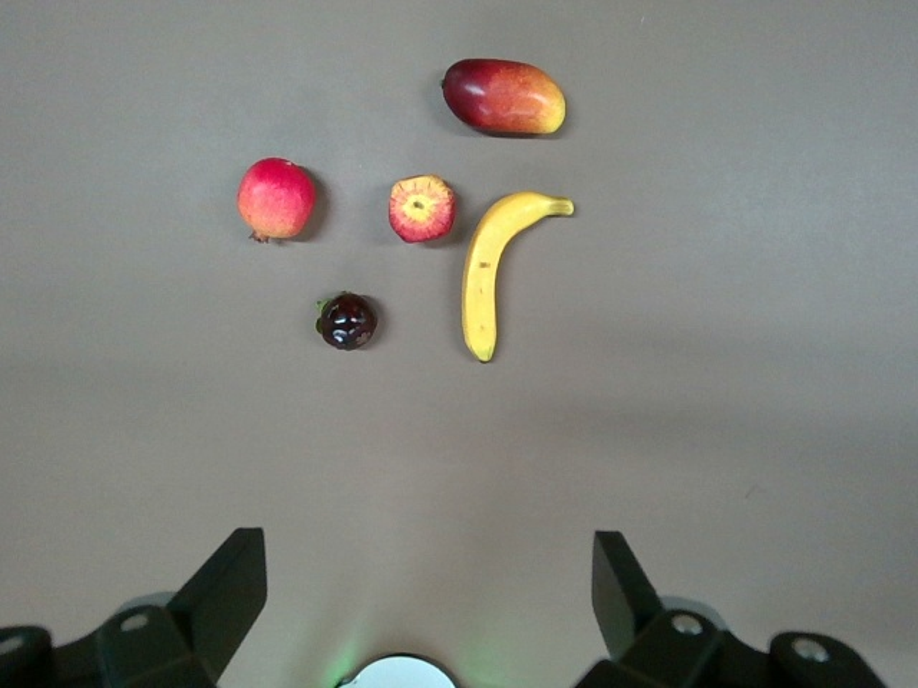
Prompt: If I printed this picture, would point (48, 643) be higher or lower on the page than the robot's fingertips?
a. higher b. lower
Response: b. lower

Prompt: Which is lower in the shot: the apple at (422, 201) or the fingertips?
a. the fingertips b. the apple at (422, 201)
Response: a. the fingertips

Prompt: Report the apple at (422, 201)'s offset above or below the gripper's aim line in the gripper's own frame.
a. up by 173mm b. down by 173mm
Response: a. up by 173mm

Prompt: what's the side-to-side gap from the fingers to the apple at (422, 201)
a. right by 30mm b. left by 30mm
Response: b. left by 30mm

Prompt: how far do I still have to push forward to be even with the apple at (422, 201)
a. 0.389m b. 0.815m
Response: a. 0.389m

